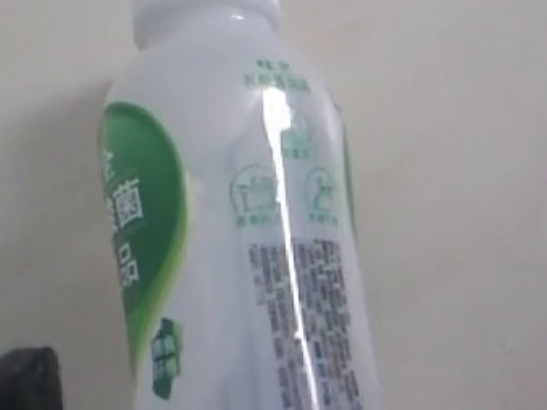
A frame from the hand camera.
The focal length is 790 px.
<question>What's the camera depth reading for the spot at (207, 372)? I need it in centimetres.</question>
<answer>16.5</answer>
<question>Depth estimate for the spot at (254, 13), please. I need it in centimetres.</question>
<answer>20.2</answer>
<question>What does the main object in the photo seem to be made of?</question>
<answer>It seems to be made of smooth, shiny plastic.</answer>
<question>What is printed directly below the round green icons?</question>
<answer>A block of small dark text</answer>
<question>Distance of the green-white label at pixel (255, 302) from camera < 38 centimetres? Reply YES or NO.</question>
<answer>YES</answer>
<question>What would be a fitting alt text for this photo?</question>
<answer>A white bottle with green designs and Chinese characters against a plain pale surface.</answer>
<question>Of the spot at (444, 21) and the spot at (246, 273), which is a longer way from the camera?</question>
<answer>spot at (444, 21)</answer>
